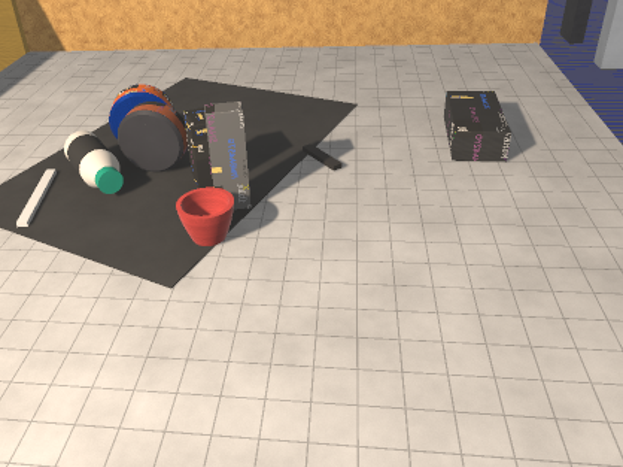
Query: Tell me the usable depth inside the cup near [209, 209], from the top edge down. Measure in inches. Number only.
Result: 1.3
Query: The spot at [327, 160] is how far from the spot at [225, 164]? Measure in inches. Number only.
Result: 6.2
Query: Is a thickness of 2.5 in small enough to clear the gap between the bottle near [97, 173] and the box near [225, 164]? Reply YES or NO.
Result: YES.
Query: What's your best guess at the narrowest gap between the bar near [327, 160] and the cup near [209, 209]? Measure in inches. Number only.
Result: 6.5
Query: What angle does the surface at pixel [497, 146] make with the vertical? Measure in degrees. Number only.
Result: 0
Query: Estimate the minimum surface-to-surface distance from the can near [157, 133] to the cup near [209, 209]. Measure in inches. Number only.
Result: 4.4
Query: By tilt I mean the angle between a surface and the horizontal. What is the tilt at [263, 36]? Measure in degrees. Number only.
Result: 90
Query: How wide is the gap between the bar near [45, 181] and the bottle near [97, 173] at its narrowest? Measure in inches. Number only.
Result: 0.8
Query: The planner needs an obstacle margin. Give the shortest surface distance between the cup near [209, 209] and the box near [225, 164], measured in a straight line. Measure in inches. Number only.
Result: 0.7
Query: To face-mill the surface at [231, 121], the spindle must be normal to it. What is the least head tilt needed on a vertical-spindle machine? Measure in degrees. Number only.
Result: 90
